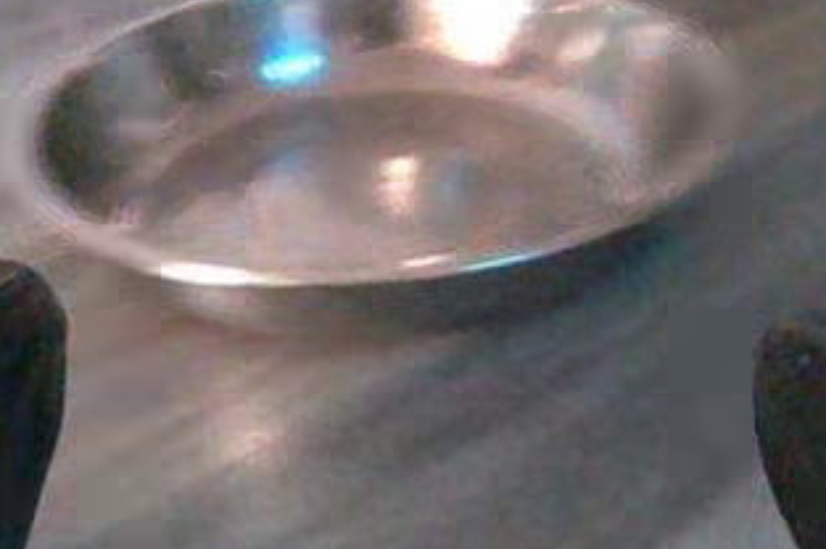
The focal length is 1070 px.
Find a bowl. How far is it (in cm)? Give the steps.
Position in the image: (410, 146)
Edges: (15, 162), (732, 134)
Size in pixels = sqrt((732 - 15)**2 + (162 - 134)**2) = 718 px
Actual size ~ 15.2 cm
Depth = focal length * actual size / size in pixels = 1070 * 15.2 / 718 = 22.7 cm
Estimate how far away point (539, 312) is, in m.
0.196
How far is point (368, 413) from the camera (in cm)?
17.9
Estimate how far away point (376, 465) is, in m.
0.169
